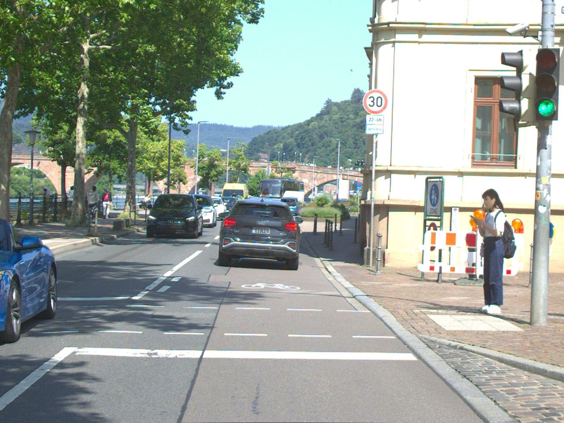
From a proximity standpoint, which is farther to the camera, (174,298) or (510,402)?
(174,298)

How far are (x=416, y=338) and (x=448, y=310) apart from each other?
3686mm

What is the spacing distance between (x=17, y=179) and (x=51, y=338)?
75.8 feet

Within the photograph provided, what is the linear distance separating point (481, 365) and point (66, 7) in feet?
87.0

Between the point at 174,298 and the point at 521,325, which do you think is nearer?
the point at 521,325

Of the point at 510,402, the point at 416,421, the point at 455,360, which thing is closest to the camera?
the point at 416,421

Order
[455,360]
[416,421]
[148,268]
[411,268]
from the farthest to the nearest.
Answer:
[411,268] → [148,268] → [455,360] → [416,421]

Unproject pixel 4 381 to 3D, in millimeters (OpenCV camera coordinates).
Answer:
(-2278, 1385, 9896)

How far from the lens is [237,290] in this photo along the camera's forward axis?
19.8 m

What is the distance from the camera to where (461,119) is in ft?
92.7

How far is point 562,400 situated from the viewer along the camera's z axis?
9052 millimetres

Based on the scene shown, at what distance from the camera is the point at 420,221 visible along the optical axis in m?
28.3

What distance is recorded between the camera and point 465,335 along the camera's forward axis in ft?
44.3

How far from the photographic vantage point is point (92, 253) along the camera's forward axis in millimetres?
30483

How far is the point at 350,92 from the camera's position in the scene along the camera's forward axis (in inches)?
1117

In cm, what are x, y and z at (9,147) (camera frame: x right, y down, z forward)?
(-794, -185, 3518)

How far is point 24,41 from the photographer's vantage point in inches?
1262

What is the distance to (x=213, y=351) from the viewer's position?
1200 centimetres

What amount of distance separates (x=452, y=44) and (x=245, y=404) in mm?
20458

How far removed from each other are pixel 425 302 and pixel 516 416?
32.1ft

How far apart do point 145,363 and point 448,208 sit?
14678 mm

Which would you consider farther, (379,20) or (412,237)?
(379,20)

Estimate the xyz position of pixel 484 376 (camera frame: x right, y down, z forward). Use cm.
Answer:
(174, 141, 1037)
